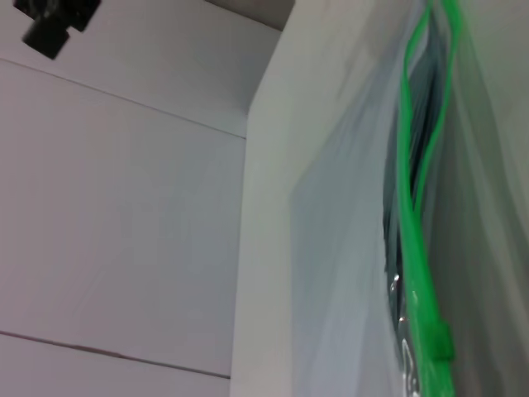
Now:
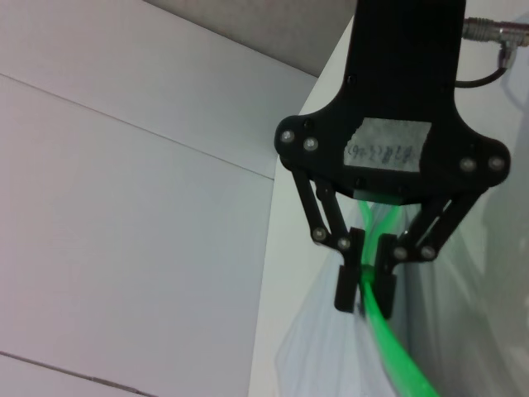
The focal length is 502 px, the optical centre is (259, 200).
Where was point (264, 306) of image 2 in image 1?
[243, 263]
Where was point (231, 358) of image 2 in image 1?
[213, 316]
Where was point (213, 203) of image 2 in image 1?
[185, 166]
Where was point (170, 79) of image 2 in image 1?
[130, 40]
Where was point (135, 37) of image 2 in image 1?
out of view
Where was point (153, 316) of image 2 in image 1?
[132, 281]
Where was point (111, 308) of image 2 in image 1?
[89, 277]
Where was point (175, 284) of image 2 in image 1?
[152, 249]
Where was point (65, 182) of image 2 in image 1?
[29, 153]
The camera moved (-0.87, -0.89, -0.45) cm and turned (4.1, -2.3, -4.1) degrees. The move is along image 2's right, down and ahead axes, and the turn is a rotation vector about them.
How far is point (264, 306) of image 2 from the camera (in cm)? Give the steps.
In image 1: (243, 263)
Lens distortion: small
Without the rotation = (243, 263) rotated by (-4.1, 2.3, 4.1) degrees = (257, 299)
Shift in x = 257 - 264 = -7 px, too small to triangulate
Estimated depth ≈ 63.9 cm
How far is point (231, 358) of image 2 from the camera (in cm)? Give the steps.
In image 1: (213, 316)
Lens distortion: small
Without the rotation = (213, 316) rotated by (-4.1, 2.3, 4.1) degrees = (223, 351)
Shift in x = 223 - 231 = -8 px, too small to triangulate
Estimated depth ≈ 61.1 cm
